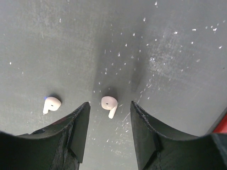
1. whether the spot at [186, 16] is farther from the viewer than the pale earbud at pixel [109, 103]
no
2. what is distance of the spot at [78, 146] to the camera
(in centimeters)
9.8 cm
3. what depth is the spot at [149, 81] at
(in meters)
0.149 m
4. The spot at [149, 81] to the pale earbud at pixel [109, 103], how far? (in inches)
2.0 in
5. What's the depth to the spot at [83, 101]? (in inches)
6.6 in
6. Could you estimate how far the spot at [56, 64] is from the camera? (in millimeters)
149 mm
